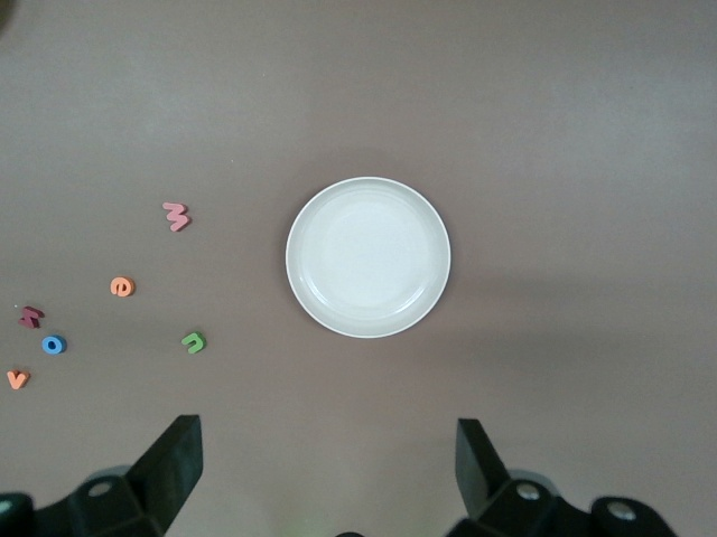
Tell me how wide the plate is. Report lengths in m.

about 0.198 m

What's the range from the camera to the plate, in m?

about 0.540 m

